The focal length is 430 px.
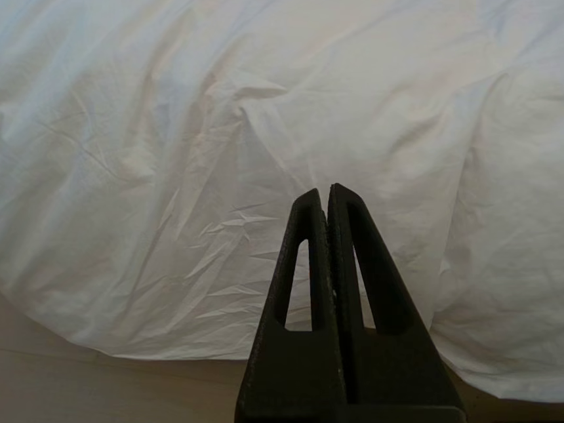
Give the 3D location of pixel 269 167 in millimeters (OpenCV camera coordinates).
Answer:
(-13, -45, 441)

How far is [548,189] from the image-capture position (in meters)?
0.390

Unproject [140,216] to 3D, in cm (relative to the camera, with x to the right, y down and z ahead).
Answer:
(-16.5, 0.6, 49.9)

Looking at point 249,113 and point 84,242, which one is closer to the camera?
point 249,113

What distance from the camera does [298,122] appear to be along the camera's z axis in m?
0.428

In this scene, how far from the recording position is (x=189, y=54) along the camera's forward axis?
1.537 feet

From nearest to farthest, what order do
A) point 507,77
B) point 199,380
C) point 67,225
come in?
point 507,77
point 67,225
point 199,380

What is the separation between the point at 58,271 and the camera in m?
0.566

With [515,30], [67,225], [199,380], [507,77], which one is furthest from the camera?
[199,380]

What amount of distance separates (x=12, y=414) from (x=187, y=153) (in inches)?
28.98

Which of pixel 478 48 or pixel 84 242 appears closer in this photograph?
pixel 478 48

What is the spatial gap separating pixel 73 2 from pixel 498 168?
0.510 m

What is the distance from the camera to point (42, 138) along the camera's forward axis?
0.498m

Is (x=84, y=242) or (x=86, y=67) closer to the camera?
(x=86, y=67)

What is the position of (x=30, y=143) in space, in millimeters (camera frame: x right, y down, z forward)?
(-293, -79, 501)

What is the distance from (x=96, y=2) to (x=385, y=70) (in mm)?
349

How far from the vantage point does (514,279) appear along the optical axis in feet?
1.360

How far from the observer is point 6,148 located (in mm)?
508

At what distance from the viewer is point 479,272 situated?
0.431 m

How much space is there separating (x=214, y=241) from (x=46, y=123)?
0.773 ft

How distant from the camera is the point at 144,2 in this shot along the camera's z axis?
19.97 inches

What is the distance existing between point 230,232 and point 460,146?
0.258 meters

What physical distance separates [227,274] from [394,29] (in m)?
0.333
